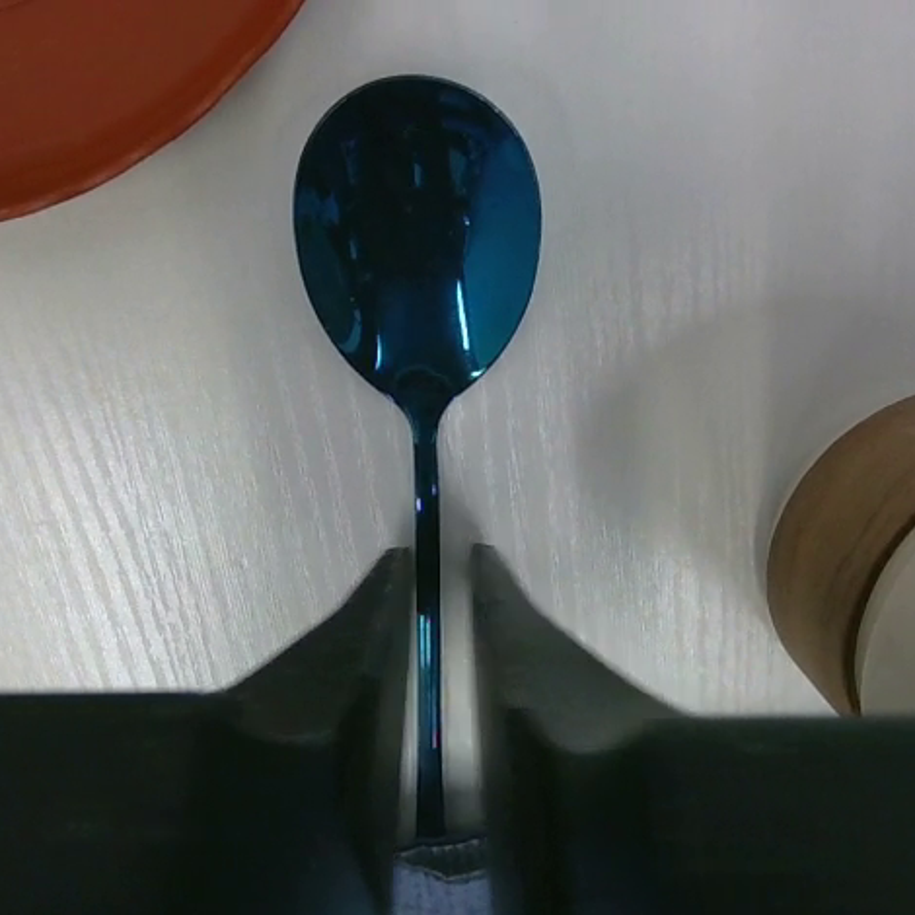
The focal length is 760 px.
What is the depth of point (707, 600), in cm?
14.5
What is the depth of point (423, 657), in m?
0.147
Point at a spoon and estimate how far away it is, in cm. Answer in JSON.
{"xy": [417, 199], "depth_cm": 12.1}
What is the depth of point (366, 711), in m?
0.074
